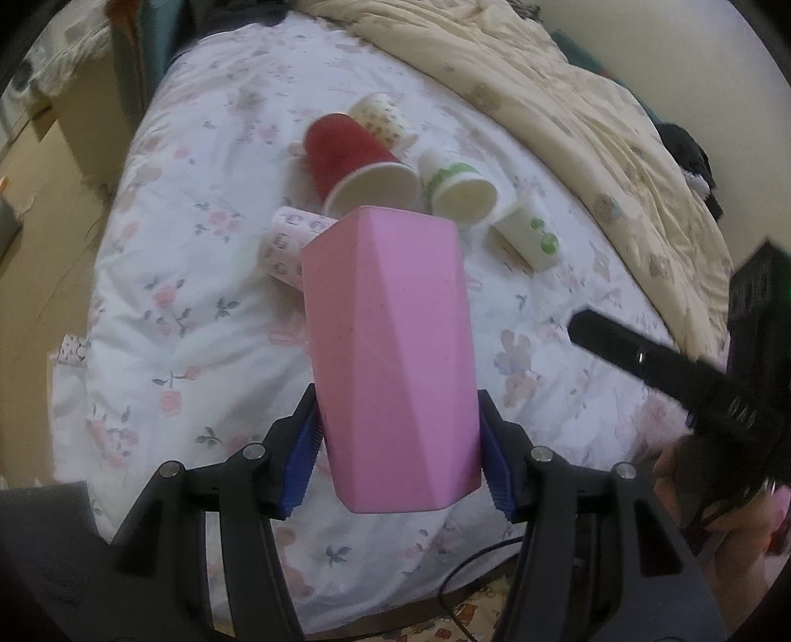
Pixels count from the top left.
Planning a pinch grasp on the tall pink faceted cup: how wide is it? 0.051 m
What's the camera's distance to the tall pink faceted cup? 0.083 m
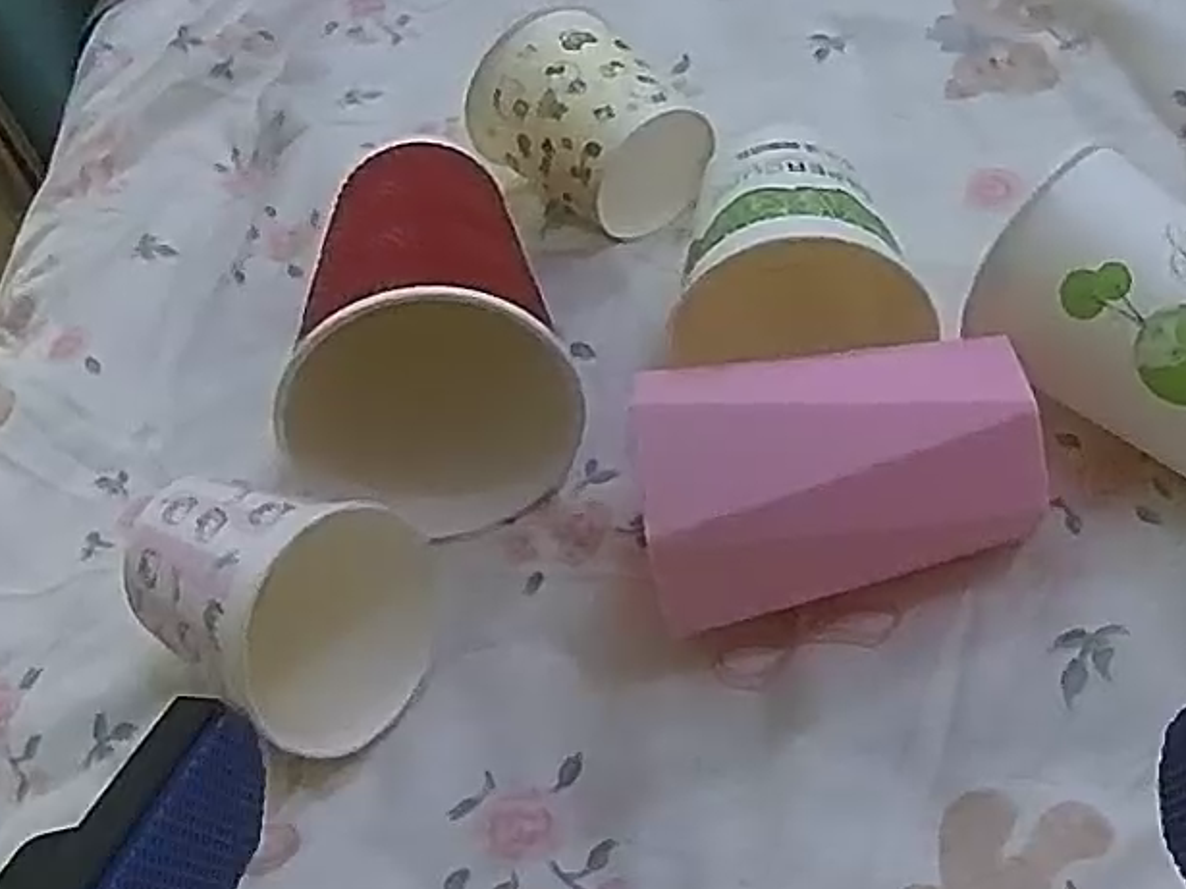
What's the camera's distance to the cartoon-print cup at (x=585, y=118)? 0.398 m
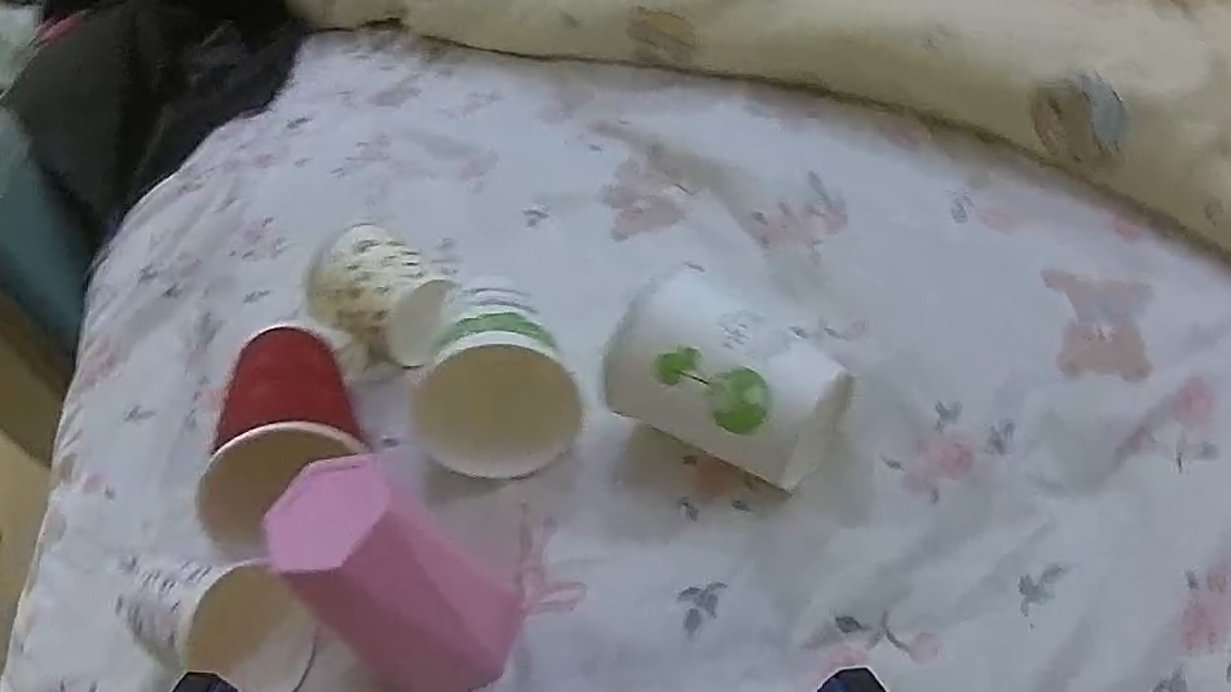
What's the camera's distance to the floral white cup at (x=230, y=627)? 0.323 m
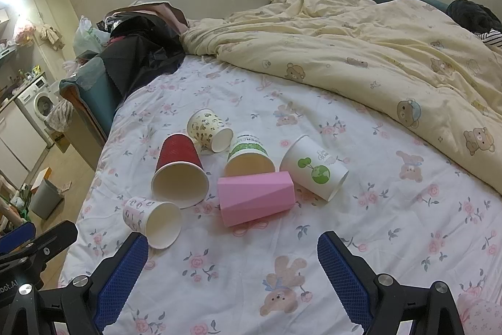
What's the camera's distance to the cartoon-print cup at (x=209, y=130)? 0.404 m
